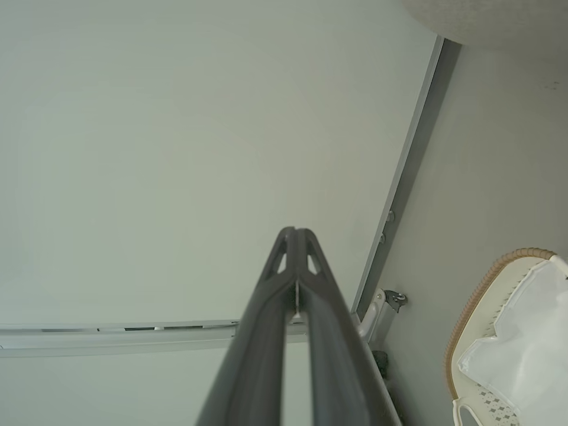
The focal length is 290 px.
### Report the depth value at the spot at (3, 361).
0.729 meters

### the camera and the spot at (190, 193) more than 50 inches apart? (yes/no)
no

